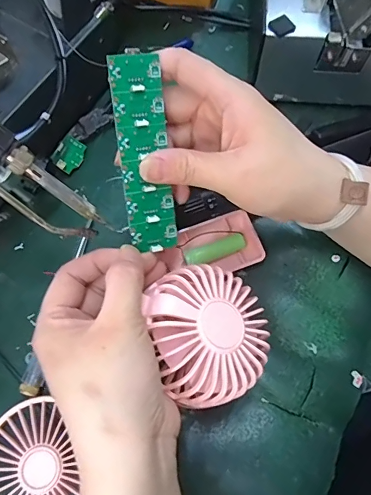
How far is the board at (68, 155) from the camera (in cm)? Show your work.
Opposite edges: (79, 141), (59, 170)
Physical size ≈ 3.1 cm
Size in the image = √((79 - 59)² + (170 - 141)²) = 35 px
Focal length ≈ 420 px
Distance = focal length × physical size / size in the image = 420 × 3.1 / 35 = 37.2 cm
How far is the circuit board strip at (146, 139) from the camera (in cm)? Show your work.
Opposite edges: (131, 54), (156, 252)
Physical size ≈ 12.3 cm
Size in the image = √((156 - 131)² + (252 - 54)²) = 200 px
Distance = focal length × physical size / size in the image = 420 × 12.3 / 200 = 25.8 cm
